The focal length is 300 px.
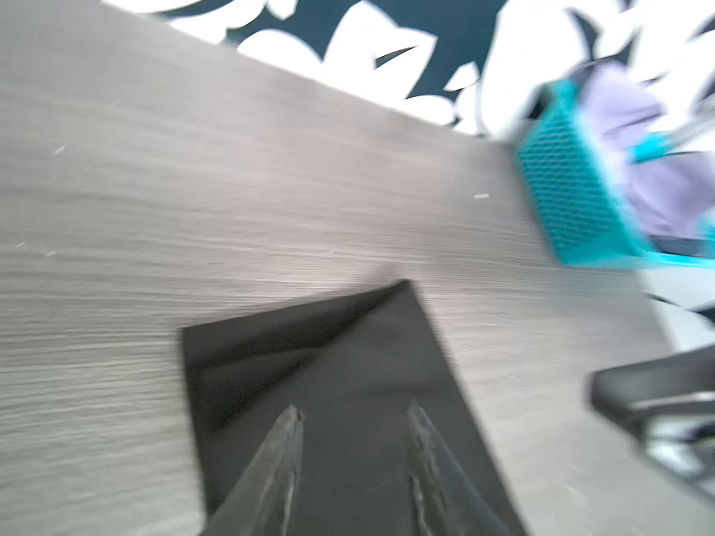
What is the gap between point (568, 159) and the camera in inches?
16.25

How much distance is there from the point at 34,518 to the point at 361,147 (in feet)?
1.16

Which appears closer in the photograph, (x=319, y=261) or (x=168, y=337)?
(x=168, y=337)

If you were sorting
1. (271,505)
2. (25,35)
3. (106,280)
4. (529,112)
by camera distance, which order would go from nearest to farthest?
(271,505)
(106,280)
(25,35)
(529,112)

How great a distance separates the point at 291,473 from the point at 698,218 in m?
0.74

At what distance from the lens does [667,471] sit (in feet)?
0.32

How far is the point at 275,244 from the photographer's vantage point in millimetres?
253

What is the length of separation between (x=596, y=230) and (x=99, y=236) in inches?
20.22

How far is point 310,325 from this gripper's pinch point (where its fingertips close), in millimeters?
149

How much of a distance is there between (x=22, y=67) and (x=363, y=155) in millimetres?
287

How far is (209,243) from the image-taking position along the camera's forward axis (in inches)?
8.95

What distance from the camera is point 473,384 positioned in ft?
0.98

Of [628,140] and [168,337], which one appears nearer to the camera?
[168,337]

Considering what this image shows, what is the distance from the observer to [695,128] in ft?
1.83

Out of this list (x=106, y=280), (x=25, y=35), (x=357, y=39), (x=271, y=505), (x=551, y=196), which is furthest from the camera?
(x=551, y=196)

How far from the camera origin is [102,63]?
0.24 m

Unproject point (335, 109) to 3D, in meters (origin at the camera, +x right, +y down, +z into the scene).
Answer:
(-0.026, -0.175, 0.345)

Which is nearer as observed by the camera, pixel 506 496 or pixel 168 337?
pixel 168 337

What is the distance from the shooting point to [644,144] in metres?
0.58

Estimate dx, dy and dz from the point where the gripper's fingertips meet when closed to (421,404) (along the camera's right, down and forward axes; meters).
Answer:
(0.055, 0.057, 0.156)

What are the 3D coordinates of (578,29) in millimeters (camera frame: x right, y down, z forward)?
(285, -289, 384)

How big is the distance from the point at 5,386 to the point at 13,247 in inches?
2.94

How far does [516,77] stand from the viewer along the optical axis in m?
0.43

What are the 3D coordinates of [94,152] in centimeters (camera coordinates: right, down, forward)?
(-19.3, -7.9, 21.2)

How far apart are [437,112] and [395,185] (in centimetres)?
19.7

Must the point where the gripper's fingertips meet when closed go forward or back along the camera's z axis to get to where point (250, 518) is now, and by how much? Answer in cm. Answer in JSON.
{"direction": "back", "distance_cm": 3.8}

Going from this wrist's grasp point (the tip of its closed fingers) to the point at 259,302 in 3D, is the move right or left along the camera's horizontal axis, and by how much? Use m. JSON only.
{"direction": "left", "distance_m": 0.072}
